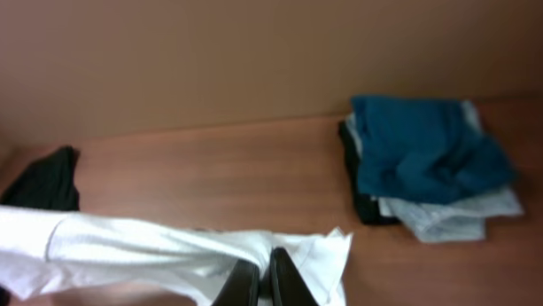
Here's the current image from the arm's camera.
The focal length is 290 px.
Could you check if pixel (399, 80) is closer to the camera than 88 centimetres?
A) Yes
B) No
A
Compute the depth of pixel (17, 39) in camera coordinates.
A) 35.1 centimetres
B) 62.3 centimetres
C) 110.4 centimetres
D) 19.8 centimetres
B
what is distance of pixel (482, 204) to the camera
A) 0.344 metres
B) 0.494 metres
B
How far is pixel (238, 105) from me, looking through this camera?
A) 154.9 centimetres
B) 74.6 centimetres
B
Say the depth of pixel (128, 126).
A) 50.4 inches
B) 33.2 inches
B
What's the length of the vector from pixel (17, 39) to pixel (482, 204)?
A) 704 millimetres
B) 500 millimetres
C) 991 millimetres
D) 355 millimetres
C
